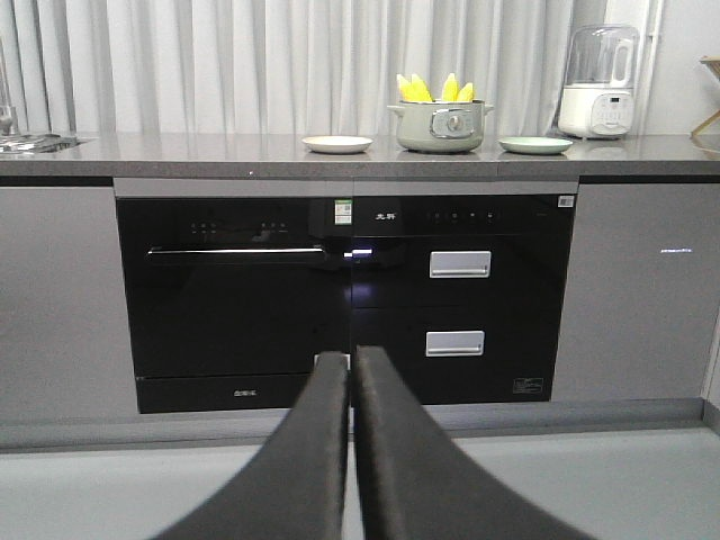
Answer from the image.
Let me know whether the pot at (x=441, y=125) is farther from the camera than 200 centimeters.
No
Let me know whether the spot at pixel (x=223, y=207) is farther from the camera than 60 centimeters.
Yes
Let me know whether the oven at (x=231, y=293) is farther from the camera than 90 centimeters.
Yes
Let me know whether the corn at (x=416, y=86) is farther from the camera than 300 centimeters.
No
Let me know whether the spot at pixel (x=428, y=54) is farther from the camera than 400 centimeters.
No
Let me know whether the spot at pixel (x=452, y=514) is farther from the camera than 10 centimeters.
No
